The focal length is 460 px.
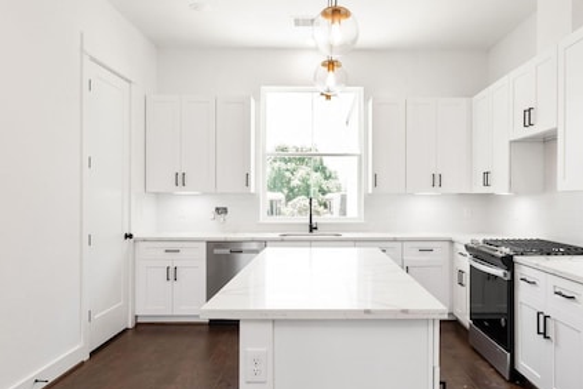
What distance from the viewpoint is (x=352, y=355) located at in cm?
168

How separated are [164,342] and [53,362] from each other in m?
1.05

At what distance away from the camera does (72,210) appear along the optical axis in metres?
3.68

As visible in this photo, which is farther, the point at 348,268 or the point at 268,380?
the point at 348,268

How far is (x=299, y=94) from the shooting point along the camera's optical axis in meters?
5.47

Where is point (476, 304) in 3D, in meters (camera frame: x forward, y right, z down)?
(3.87, 1.59, 0.94)

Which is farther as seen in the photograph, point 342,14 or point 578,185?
point 578,185

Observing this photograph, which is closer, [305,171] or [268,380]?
[268,380]

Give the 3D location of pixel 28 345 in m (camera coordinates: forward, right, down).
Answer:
(3.13, -1.71, 0.99)

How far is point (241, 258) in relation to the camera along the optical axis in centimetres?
479

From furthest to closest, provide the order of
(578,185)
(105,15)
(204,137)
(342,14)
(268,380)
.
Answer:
(204,137)
(105,15)
(578,185)
(342,14)
(268,380)

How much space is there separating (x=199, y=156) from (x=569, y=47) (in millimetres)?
3623

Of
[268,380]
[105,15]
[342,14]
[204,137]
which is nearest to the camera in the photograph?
[268,380]

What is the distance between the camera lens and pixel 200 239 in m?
4.79

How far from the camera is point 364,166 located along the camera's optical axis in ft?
17.5

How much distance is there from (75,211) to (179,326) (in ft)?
5.69

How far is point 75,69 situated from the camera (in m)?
3.73

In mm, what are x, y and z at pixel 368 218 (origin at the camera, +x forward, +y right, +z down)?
(5394, 918, 284)

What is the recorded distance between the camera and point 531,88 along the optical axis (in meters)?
3.47

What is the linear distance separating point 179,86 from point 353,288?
422 cm

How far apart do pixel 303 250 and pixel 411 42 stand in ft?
9.86

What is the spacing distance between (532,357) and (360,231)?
2628mm

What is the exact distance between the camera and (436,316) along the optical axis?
5.22 ft
